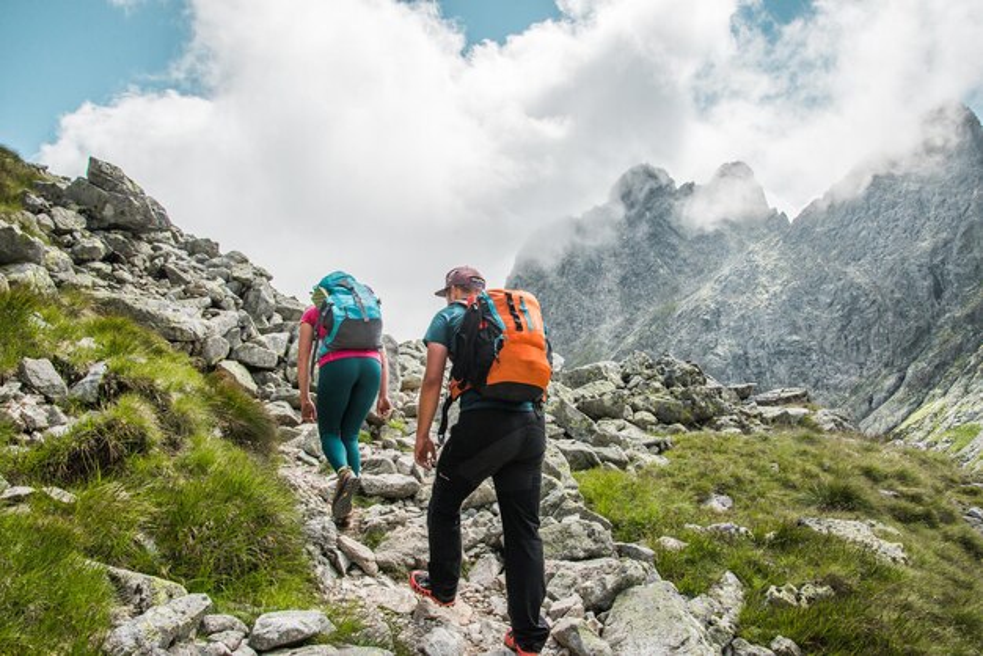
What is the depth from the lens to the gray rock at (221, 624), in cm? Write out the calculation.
Edges: (200, 627), (248, 626)
Physical size across the line of sight ≈ 31.7 cm
Size in the image = √((248 − 200)² + (627 − 626)²) = 48 px
Focal length ≈ 560 px
Depth = focal length × physical size / size in the image = 560 × 31.7 / 48 = 369.8 cm
